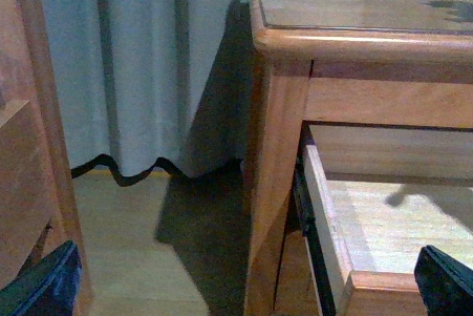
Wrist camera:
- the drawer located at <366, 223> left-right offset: 5.6 inches right
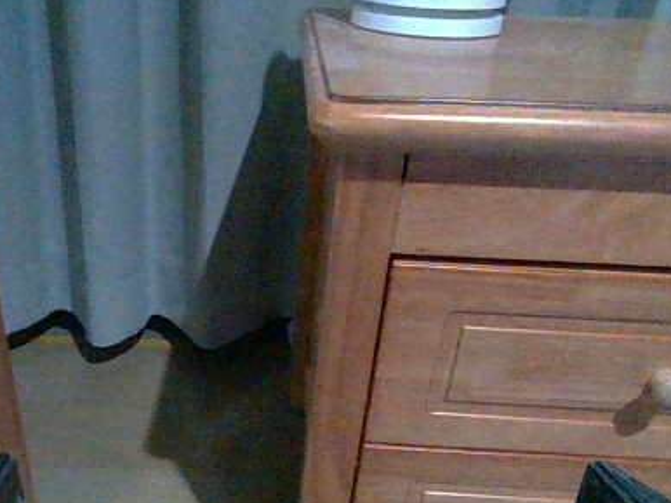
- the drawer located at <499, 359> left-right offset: 6.5 inches right
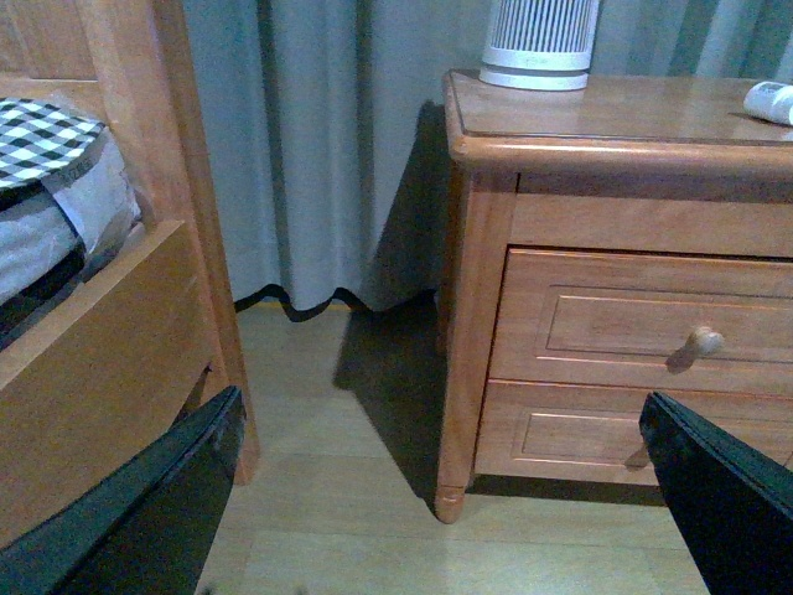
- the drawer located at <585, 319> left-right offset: 6.5 inches right
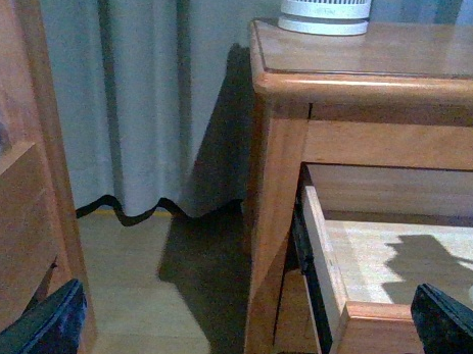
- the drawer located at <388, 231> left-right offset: 7.2 inches right
